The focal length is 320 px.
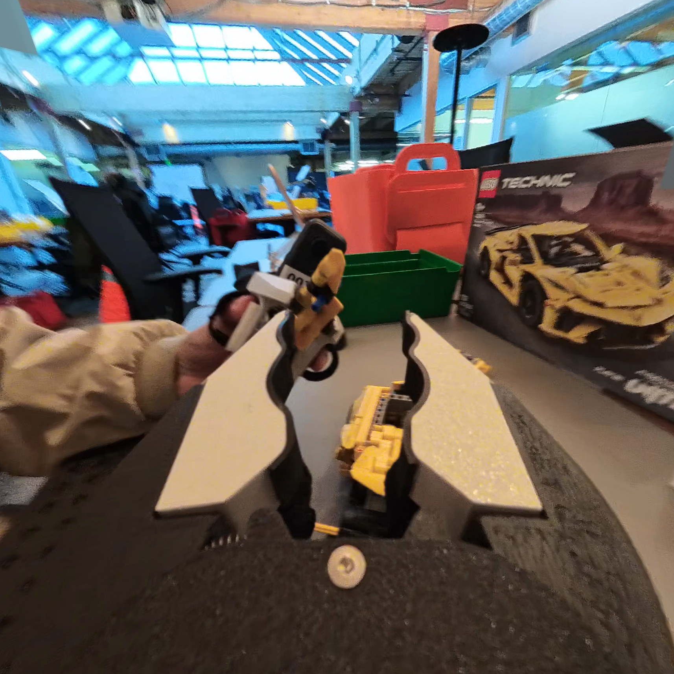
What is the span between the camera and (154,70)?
17.480ft

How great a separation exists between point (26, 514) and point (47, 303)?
3197 millimetres

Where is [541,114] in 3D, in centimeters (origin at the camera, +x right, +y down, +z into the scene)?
(289.4, -310.6, 443.9)

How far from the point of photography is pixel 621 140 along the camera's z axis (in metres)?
1.401

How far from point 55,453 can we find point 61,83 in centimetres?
726.1

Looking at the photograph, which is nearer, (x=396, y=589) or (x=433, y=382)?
(x=396, y=589)

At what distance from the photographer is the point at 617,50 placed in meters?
3.554

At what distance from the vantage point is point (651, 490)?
248 mm

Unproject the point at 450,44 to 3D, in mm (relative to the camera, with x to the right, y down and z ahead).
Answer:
(859, -2184, 2427)

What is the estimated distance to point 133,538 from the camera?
5.7cm

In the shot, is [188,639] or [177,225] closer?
[188,639]

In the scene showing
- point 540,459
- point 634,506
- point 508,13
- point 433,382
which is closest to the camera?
point 540,459

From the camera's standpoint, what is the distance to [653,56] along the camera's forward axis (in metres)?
3.212

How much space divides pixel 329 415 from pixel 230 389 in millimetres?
290

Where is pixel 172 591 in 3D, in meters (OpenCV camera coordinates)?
(-0.024, 0.038, 0.047)

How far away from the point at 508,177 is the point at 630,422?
37.4 centimetres

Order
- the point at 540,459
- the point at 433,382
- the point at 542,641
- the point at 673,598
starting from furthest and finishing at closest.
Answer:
the point at 673,598 → the point at 433,382 → the point at 540,459 → the point at 542,641

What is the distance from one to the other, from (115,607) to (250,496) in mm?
25

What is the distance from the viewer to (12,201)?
4.990 meters

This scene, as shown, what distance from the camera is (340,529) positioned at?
0.638 feet

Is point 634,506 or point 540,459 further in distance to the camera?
point 634,506

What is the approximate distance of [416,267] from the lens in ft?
2.592

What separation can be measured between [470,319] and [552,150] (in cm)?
524.7
